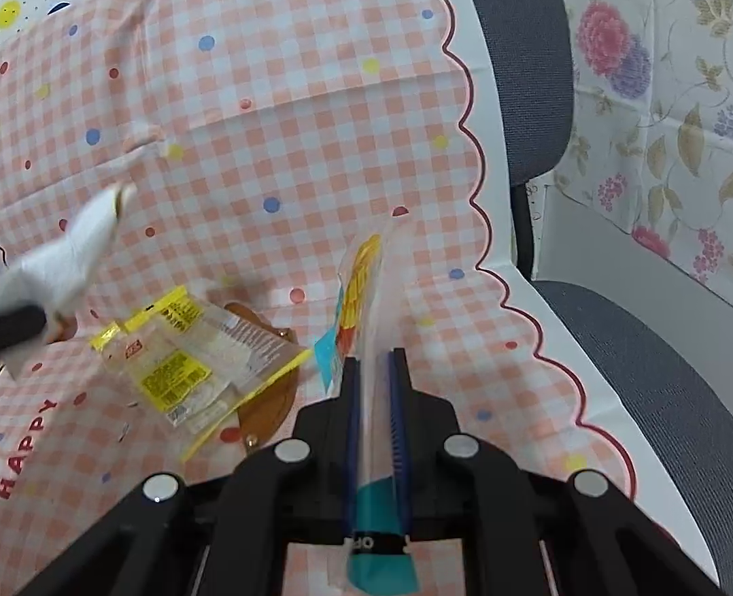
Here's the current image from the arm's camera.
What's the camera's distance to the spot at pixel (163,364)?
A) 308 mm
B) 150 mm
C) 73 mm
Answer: A
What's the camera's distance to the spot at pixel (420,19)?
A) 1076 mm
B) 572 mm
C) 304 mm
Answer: C
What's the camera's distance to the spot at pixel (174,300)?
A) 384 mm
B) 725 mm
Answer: A
